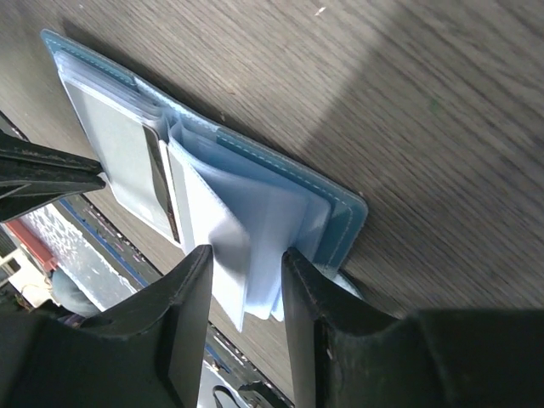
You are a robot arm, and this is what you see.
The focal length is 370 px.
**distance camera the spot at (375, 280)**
about 5.4 inches

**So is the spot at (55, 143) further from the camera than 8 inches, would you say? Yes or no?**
yes

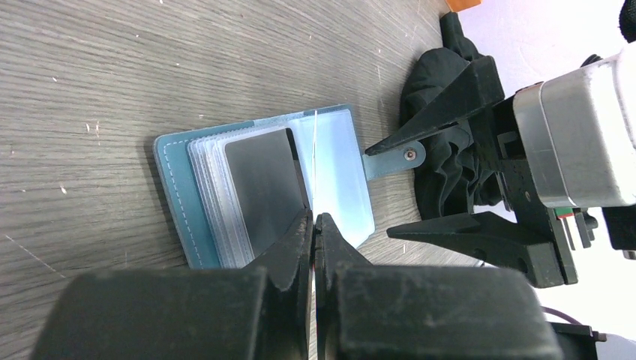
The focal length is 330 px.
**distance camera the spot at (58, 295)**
about 3.9 inches

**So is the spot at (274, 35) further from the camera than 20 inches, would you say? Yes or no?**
no

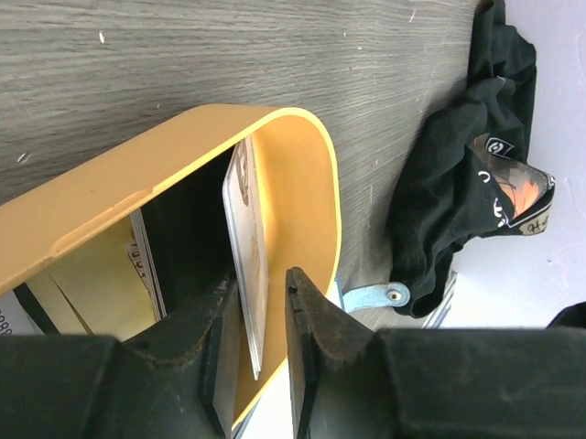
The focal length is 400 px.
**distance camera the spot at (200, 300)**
about 3.9 inches

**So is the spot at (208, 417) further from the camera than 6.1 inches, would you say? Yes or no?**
no

